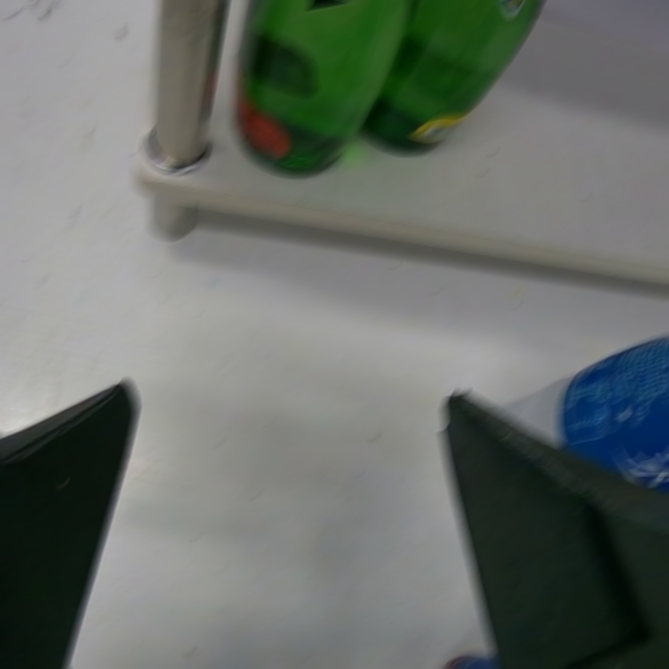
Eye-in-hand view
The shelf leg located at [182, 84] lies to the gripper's left.
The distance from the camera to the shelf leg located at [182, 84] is 222 millimetres.
